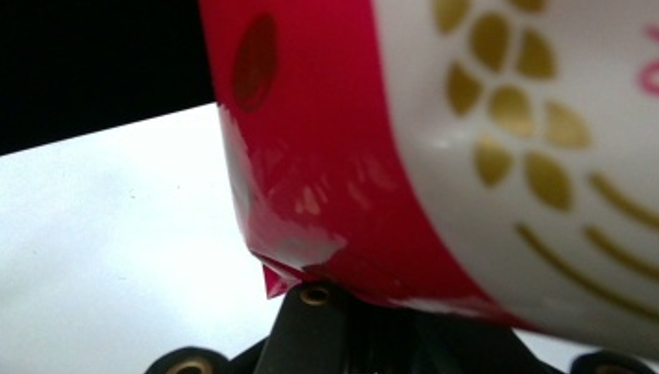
Estimate how far from the lens the point at (52, 317) is. Answer: 19.8 centimeters.
Can you tell how far the point at (169, 300) is from the camera? Answer: 20.7 centimeters.
From where the camera stands, is the point at (28, 171) or the point at (97, 221) closer? Answer: The point at (97, 221).
Identify whichever of the point at (80, 249) and the point at (321, 302) lies farther from the camera. Answer: The point at (80, 249).
Please tell me the depth of the point at (128, 360) as seen from the camera. Answer: 17.9 centimeters.
The point at (28, 171) is how far from the point at (52, 317)? Answer: 17.0 centimeters.
